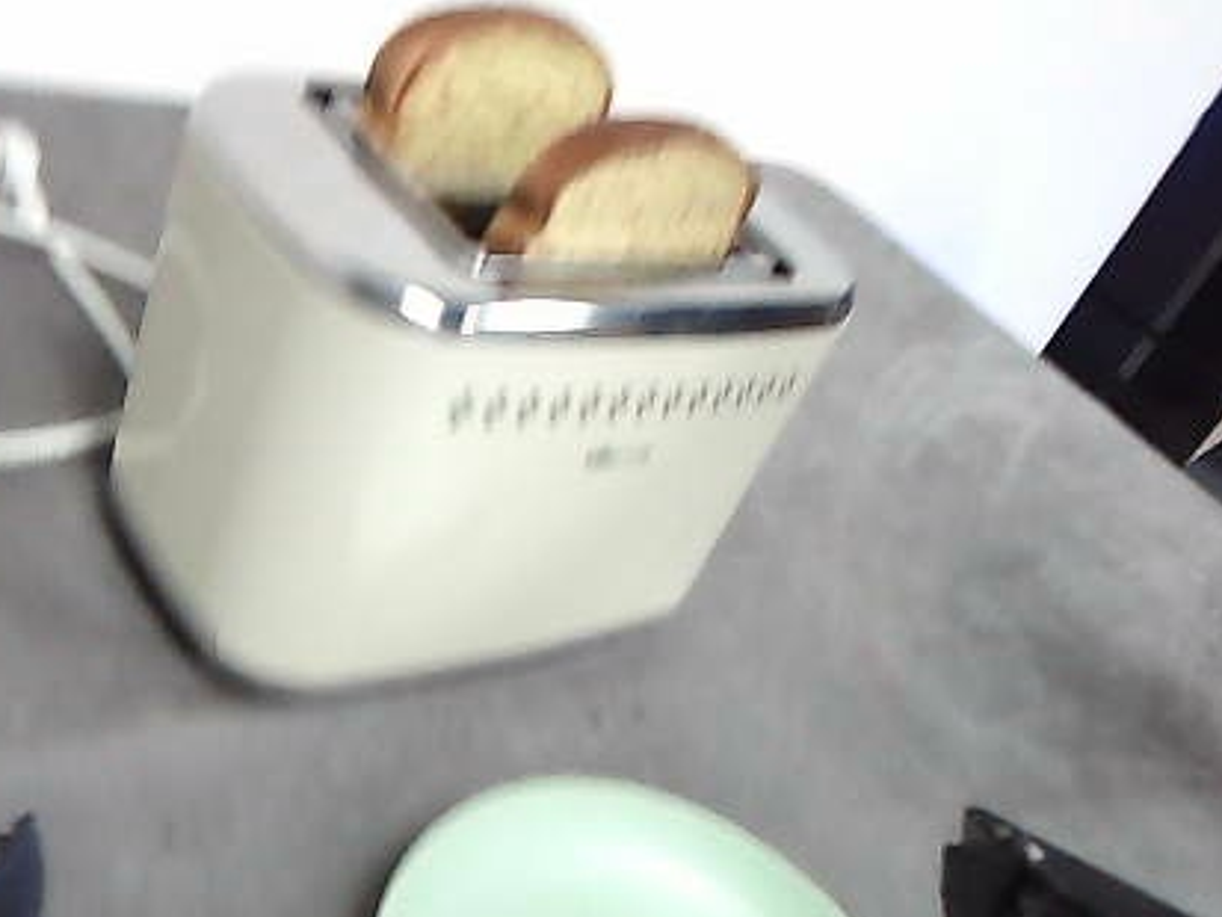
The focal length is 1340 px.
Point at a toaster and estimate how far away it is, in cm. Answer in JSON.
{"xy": [409, 451], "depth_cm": 42.6}
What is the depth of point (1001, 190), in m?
1.47
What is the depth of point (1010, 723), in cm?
67.3
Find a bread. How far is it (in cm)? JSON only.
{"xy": [474, 90], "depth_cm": 46.7}
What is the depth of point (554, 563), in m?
0.51
